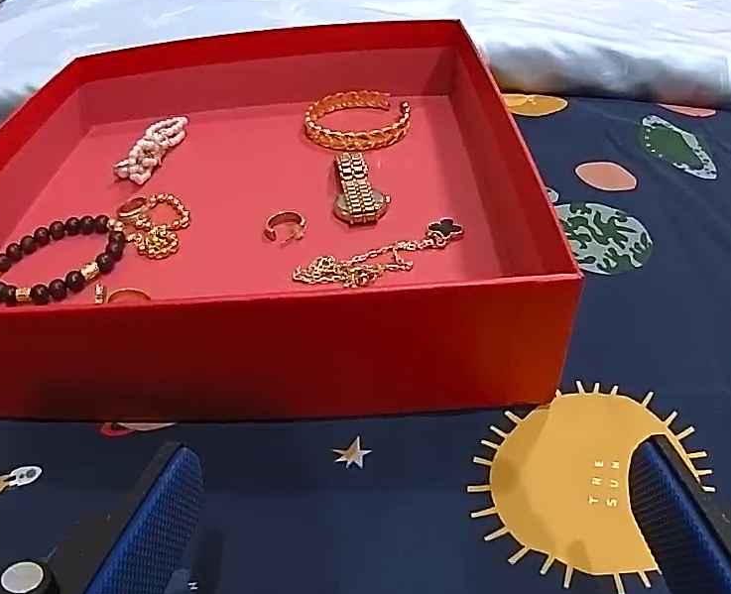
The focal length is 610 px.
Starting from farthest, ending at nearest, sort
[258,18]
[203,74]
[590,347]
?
1. [258,18]
2. [203,74]
3. [590,347]

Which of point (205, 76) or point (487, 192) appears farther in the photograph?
point (205, 76)

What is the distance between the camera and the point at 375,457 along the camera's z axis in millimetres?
168

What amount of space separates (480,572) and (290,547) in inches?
1.91

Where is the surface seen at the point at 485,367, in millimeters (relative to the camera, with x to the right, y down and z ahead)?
(33, 19, 166)

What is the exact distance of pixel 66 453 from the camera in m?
0.170

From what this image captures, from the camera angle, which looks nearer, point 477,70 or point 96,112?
point 477,70

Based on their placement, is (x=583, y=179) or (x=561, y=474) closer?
(x=561, y=474)

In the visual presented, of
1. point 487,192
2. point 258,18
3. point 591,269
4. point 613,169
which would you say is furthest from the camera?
point 258,18

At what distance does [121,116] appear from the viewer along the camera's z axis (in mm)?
356

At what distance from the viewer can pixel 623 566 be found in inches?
5.35

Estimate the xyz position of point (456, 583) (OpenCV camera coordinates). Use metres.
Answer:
(0.021, 0.070, 0.138)

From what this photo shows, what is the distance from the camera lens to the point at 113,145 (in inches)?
13.18

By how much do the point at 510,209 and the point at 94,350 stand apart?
0.150 m

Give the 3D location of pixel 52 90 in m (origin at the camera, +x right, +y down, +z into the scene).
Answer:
(-0.183, -0.117, 0.308)

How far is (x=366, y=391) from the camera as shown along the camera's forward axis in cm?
17.1

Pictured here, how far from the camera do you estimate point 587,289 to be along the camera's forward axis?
0.216 metres

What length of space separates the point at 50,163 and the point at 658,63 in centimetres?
37.2

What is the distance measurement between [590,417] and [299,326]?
3.56 inches

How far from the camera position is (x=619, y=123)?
325mm

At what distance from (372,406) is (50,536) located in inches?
4.00

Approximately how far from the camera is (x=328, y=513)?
0.510ft

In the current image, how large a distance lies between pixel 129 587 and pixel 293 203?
21.1 centimetres
